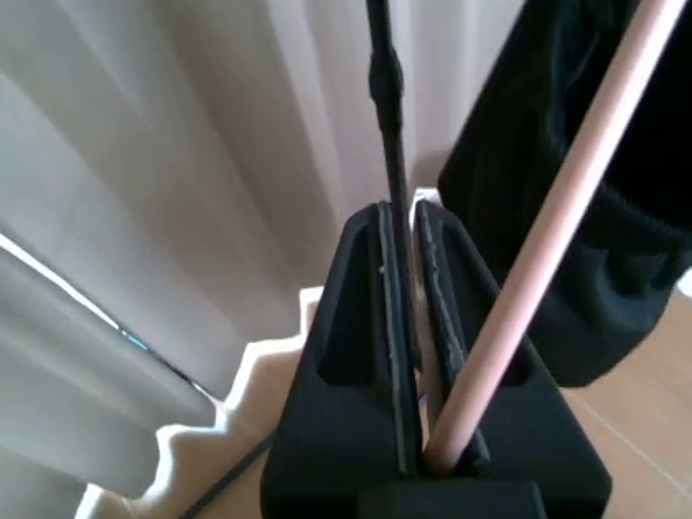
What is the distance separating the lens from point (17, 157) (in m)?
0.616

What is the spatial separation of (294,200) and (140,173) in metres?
0.304

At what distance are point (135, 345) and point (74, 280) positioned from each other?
7.45 inches

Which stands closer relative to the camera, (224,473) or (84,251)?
(84,251)

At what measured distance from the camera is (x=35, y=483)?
95.2 centimetres

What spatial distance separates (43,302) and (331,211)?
51.3cm

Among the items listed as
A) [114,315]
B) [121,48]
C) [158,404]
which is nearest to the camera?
[121,48]

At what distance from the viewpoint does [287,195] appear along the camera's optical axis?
97.0cm

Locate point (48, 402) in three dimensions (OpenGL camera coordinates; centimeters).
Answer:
(-47.6, -23.0, -87.3)

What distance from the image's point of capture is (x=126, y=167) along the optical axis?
724 millimetres

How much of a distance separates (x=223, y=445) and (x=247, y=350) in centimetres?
21.5

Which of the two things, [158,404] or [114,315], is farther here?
[158,404]

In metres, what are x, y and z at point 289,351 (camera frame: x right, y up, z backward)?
(-0.134, -0.220, -1.287)

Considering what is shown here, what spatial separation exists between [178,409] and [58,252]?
50.6 centimetres

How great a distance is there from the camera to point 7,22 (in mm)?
525

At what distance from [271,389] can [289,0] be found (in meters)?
0.845

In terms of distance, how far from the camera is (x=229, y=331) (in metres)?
1.164

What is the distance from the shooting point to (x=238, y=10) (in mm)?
659

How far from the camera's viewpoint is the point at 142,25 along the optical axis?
617mm

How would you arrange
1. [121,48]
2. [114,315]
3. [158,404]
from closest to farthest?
[121,48]
[114,315]
[158,404]

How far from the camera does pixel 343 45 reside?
0.837 meters

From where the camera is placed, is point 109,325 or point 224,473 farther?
point 224,473

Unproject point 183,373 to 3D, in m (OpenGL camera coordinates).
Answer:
(-0.315, -0.222, -1.056)
